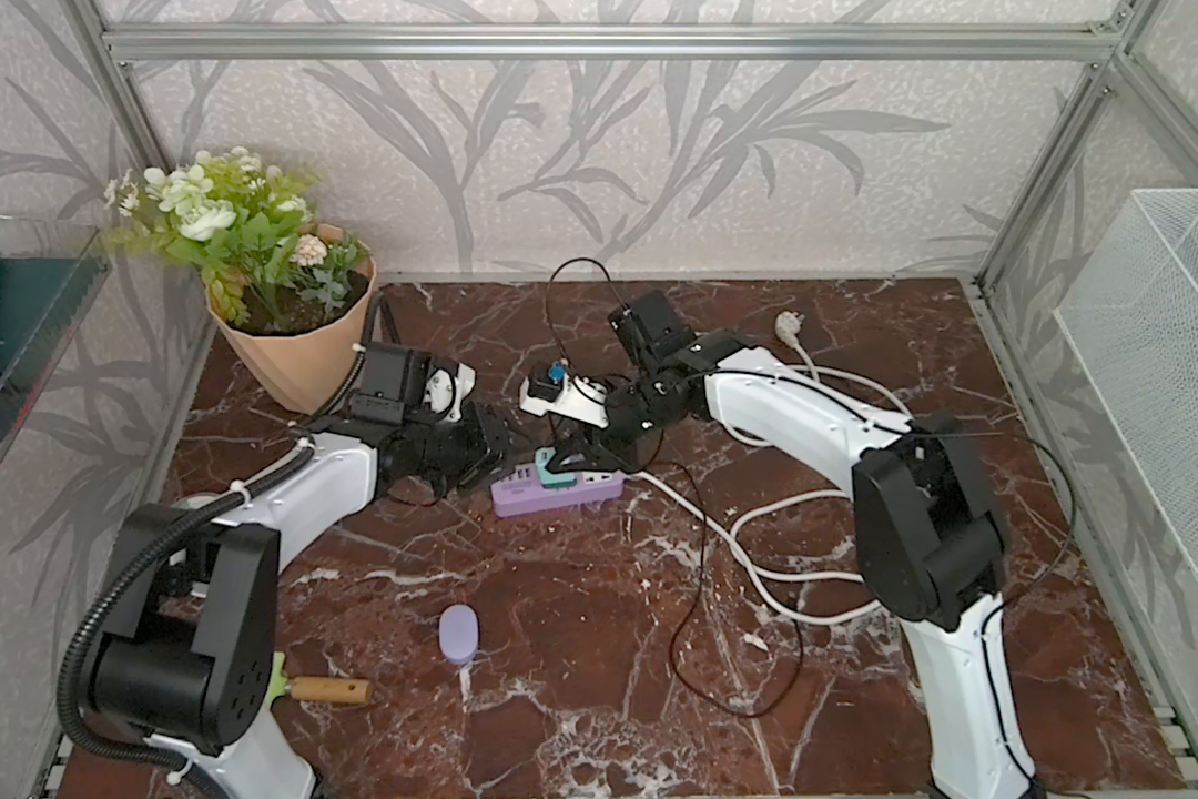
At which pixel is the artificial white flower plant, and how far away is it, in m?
(242, 221), 0.887 m
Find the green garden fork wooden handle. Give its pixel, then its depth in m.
(326, 689), 0.832 m
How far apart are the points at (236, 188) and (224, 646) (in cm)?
58.0
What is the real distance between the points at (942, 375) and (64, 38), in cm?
116.5
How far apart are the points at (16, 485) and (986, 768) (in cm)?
94.0
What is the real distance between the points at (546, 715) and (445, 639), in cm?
12.9
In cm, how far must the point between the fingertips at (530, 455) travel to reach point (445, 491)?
10.8
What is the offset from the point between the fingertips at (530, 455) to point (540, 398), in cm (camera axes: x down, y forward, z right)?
-6.8, -8.4, 1.4
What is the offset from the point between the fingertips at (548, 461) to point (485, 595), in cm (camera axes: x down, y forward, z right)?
15.2, 0.2, -7.1
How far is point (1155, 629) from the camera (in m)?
0.937
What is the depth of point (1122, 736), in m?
0.823
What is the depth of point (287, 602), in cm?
91.3
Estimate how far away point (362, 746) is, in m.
0.820
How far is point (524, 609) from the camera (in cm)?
90.7
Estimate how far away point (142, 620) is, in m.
0.475
